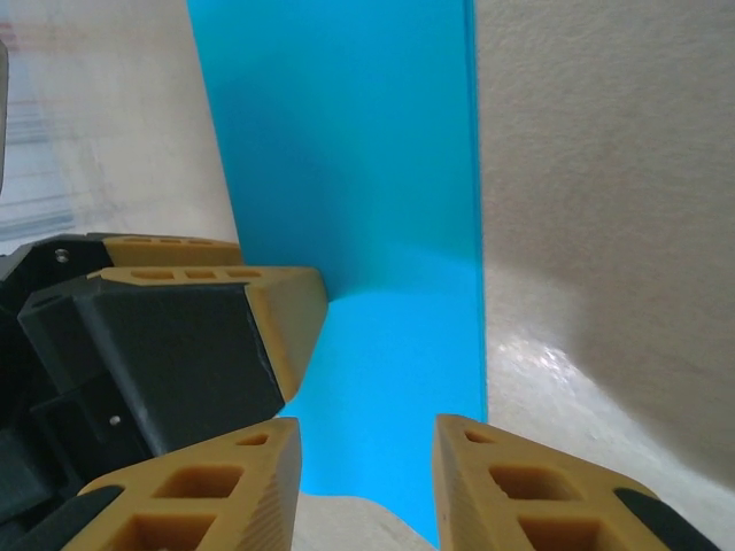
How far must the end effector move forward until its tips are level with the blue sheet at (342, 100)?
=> 6.2cm.
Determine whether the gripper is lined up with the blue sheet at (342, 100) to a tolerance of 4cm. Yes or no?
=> No.
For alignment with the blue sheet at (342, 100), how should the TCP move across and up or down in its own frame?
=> 0.7cm left, 5.9cm up.
